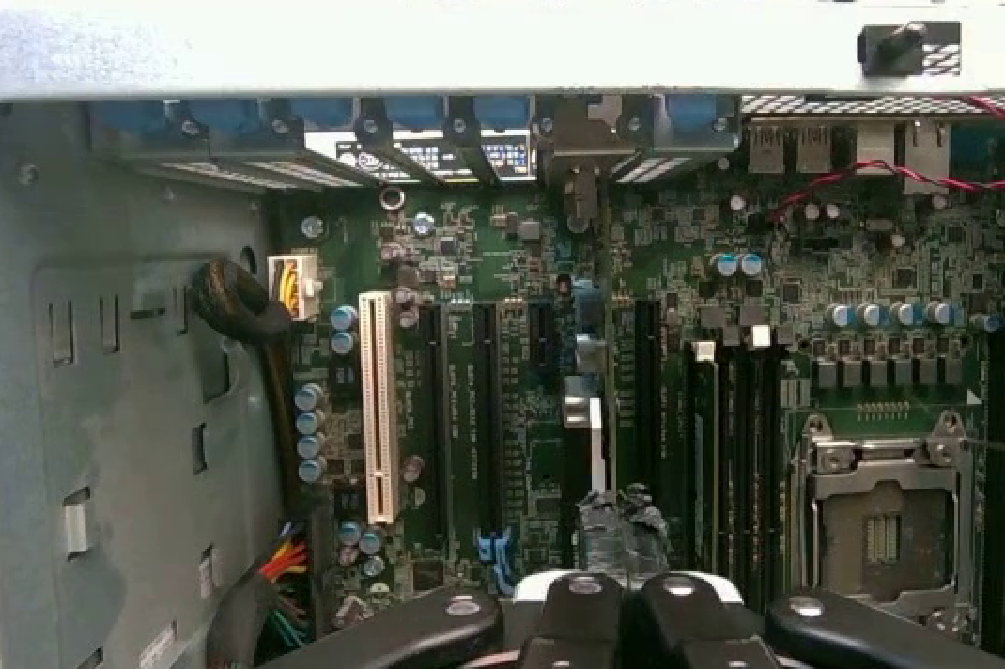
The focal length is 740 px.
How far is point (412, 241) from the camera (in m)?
0.280
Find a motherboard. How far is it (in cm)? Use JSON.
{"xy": [731, 363], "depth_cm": 28.4}
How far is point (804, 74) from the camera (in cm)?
13.5
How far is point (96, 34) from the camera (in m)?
0.126
